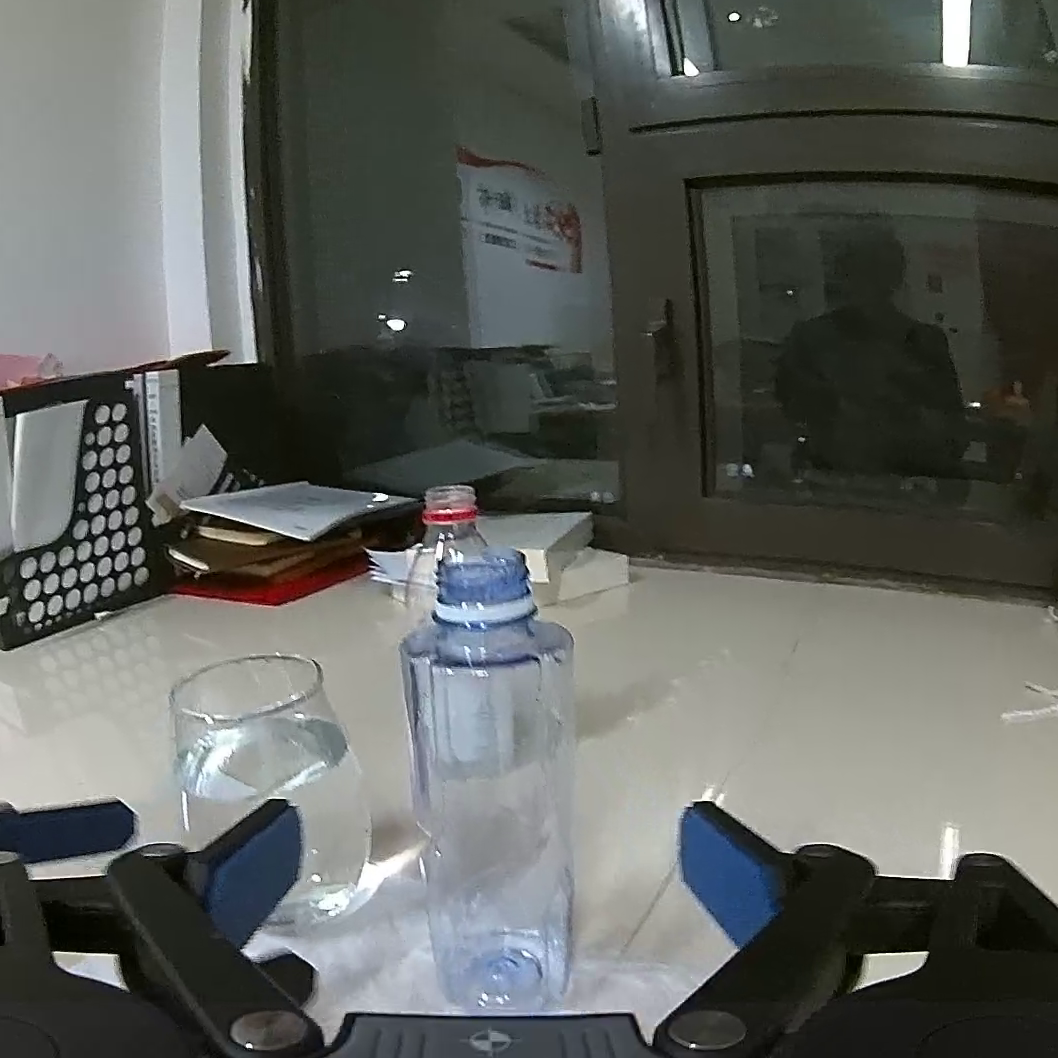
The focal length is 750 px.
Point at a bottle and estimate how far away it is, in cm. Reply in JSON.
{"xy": [486, 676], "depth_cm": 22.0}
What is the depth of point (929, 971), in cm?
5.9
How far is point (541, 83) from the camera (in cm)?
80.7
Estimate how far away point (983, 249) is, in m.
0.608
